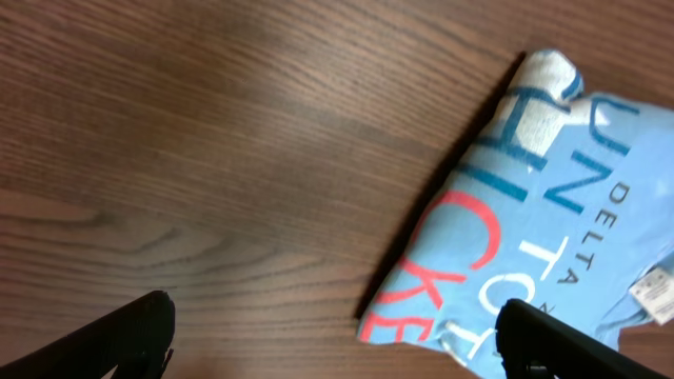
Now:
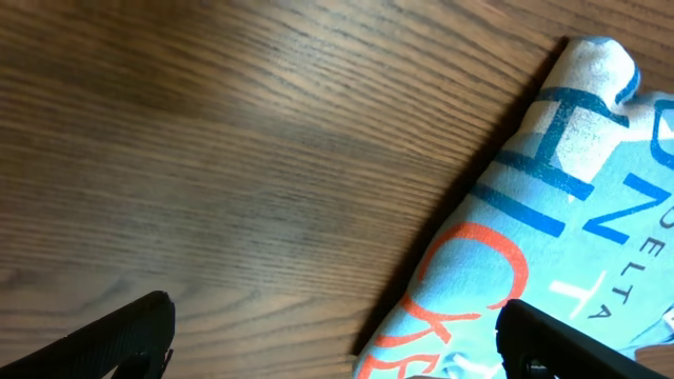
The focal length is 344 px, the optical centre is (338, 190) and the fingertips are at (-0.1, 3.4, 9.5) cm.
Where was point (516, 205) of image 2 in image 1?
[487, 174]
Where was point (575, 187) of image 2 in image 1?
[532, 160]
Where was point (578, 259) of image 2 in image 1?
[542, 223]
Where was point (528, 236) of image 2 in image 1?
[498, 200]
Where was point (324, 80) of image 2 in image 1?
[339, 76]
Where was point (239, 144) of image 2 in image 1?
[273, 122]
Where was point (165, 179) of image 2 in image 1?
[217, 146]
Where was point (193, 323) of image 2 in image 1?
[224, 273]
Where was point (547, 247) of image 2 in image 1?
[514, 211]
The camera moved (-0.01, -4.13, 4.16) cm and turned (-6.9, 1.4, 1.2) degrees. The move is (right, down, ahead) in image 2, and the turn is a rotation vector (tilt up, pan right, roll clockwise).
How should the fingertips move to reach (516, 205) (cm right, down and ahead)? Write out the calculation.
Match in image 1: (487, 174)
Lens distortion: small
With the camera's turn undone = (487, 174) rotated by (6.9, -1.4, -1.2) degrees = (478, 129)
Parallax in y = 129 - 205 = -76 px
Pixels from centre = 129 - 190 = -61 px
Depth = (focal length * move down - pixels from centre * move ahead) / parallax = (344 * (-4.13) - (-61) * 4.16) / (-76) = (-1420.72 - (-253.76)) / (-76) = -1166.96 / (-76) = 15.4 cm
Right of the camera = (x - centre x) * depth / focal length = (516 - 338) * 15.4 / 344 = 8.0 cm
Down from the camera = (y - centre y) * depth / focal length = (205 - 190) * 15.4 / 344 = 0.7 cm
Offset = (right, down, depth) - fingertips = (8.0, 0.7, 15.4) - (-0.1, 3.4, 9.5) = (8.1, -2.7, 5.9) cm
Would closing now pinch that exact spot? no
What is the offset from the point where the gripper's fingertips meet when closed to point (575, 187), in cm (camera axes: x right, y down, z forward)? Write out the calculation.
Match in image 1: (532, 160)
Lens distortion: small
With the camera's turn undone = (532, 160) rotated by (6.9, -1.4, -1.2) degrees = (523, 114)
Parallax in y = 114 - 187 = -73 px
Pixels from centre = 114 - 190 = -76 px
Depth = (focal length * move down - pixels from centre * move ahead) / parallax = (344 * (-4.13) - (-76) * 4.16) / (-73) = (-1420.72 - (-316.16)) / (-73) = -1104.56 / (-73) = 15.1 cm
Right of the camera = (x - centre x) * depth / focal length = (575 - 338) * 15.1 / 344 = 10.4 cm
Down from the camera = (y - centre y) * depth / focal length = (187 - 190) * 15.1 / 344 = -0.1 cm
Offset = (right, down, depth) - fingertips = (10.4, -0.1, 15.1) - (-0.1, 3.4, 9.5) = (10.5, -3.5, 5.6) cm
Would closing now pinch that exact spot? no
